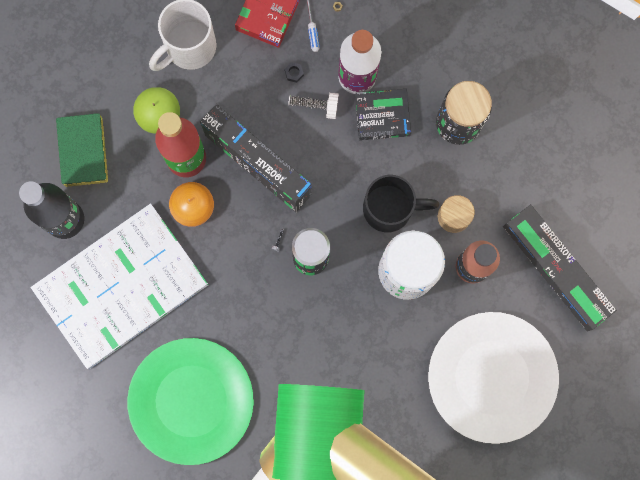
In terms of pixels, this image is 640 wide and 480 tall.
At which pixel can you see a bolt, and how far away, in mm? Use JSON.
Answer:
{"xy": [318, 103], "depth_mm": 1894}

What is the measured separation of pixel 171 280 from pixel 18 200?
10.36 inches

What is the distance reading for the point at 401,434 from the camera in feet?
6.08

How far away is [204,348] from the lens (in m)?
1.86

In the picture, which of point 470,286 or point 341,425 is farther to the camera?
point 470,286

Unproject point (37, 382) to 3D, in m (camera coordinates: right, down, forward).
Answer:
(-0.413, 0.209, 1.860)

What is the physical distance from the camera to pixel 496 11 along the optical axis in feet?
6.37

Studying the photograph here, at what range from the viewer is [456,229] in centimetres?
185.8

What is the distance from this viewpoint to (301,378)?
1.86 metres

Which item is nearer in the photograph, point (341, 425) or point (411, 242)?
point (341, 425)

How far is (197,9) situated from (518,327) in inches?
26.03

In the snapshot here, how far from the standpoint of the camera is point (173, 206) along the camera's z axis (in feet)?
6.06

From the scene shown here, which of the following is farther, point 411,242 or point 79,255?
point 79,255

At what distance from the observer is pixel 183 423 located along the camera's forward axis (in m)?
1.85

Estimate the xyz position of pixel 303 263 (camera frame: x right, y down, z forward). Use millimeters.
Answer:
(-23, 32, 1755)

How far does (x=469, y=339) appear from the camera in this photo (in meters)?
1.86

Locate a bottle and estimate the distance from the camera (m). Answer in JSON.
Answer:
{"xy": [180, 145], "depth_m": 1.737}

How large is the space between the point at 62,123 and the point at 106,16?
7.22 inches

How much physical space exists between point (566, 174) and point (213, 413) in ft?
2.08
